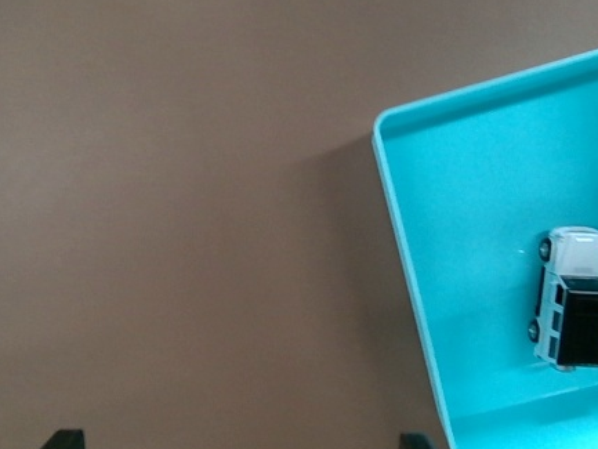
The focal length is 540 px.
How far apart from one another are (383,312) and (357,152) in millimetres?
157

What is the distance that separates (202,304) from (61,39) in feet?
0.919

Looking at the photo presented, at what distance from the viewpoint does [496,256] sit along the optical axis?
518 mm

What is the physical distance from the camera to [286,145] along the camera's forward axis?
19.78 inches

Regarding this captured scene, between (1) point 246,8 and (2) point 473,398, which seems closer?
(1) point 246,8

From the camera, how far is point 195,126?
1.642 feet

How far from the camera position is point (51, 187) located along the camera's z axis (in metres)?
0.508

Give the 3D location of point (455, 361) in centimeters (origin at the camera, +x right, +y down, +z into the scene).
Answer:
(15.5, 13.7, 53.1)

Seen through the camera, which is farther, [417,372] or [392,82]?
[417,372]

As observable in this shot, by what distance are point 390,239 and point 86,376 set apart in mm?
336

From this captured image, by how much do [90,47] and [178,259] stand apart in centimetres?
21.2

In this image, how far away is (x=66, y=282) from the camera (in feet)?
1.704

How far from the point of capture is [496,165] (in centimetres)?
50.7

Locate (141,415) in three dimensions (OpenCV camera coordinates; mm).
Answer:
(-163, 197, 536)

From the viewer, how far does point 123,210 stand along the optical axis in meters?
0.510

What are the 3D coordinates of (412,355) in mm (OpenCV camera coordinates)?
(112, 131, 528)

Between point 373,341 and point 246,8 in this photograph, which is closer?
point 246,8

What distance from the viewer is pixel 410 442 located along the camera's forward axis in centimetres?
13.9

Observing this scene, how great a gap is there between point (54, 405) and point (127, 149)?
276 mm

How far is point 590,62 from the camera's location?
0.434m

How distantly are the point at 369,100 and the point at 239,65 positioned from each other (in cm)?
12.3
